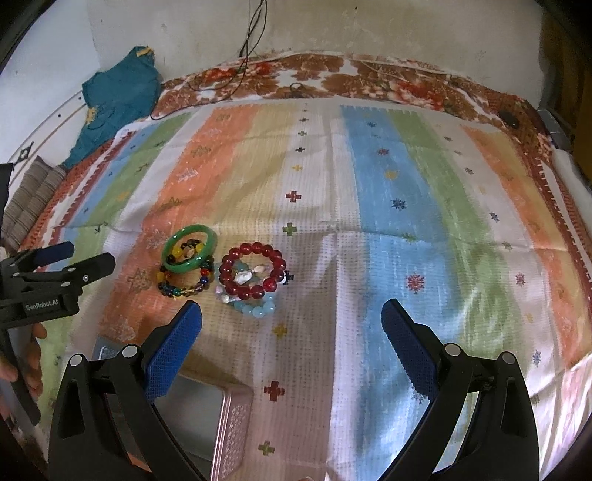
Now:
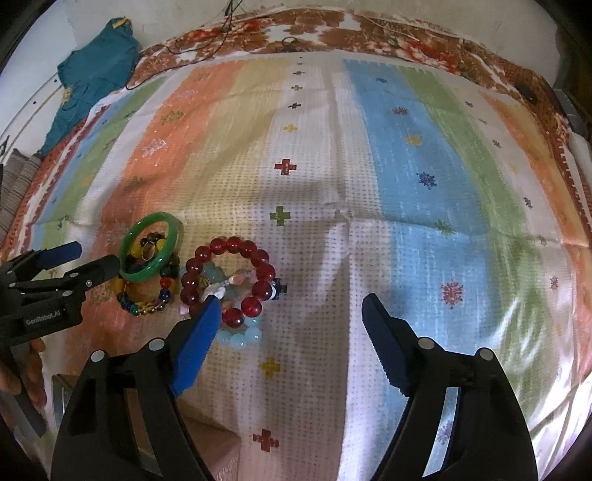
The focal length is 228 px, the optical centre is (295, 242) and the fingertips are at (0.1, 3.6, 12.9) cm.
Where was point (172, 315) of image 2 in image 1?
[207, 297]
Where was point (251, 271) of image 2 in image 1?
[269, 265]
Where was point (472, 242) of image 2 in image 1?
[434, 247]
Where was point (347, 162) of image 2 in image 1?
[337, 193]
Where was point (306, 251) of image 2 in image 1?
[307, 252]
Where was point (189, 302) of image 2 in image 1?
[225, 283]
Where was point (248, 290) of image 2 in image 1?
[267, 276]
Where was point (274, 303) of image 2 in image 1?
[285, 286]
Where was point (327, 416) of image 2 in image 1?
[321, 365]
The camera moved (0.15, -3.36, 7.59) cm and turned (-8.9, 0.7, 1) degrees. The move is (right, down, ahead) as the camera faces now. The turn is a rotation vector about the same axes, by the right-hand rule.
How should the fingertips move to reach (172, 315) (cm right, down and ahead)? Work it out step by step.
In image 1: (207, 297)
Lens distortion: too large to triangulate
Depth by eye ≈ 15.7 cm
Right of the camera ≈ -9.8 cm
Down from the camera ≈ 5.9 cm
From the fingertips = (right, down, depth) - fingertips = (-9.8, 5.9, 15.7) - (0.1, 3.6, 12.9) = (-9.9, 2.3, 2.8) cm
Would the fingertips close on that exact spot? no
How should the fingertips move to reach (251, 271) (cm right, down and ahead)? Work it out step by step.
In image 1: (269, 265)
Lens distortion: small
Corrected for the turn = (269, 265) rotated by (8.9, -0.7, -1) degrees = (266, 230)
Shift in y = 230 - 271 = -41 px
Pixels from centre = 230 - 242 = -12 px
Depth = (focal length × move down - pixels from centre × move ahead) / shift = (228 × (-3.36) - (-12) × 7.59) / (-41) = (-766.08 - (-91.08)) / (-41) = -675 / (-41) = 16.5 cm
Right of the camera = (x - centre x) × depth / focal length = (251 - 295) × 16.5 / 228 = -3.2 cm
Down from the camera = (y - centre y) × depth / focal length = (271 - 242) × 16.5 / 228 = 2.1 cm
From the fingertips = (right, down, depth) - fingertips = (-3.2, 2.1, 16.5) - (0.1, 3.6, 12.9) = (-3.3, -1.5, 3.6) cm
Would the fingertips close on that exact spot? no
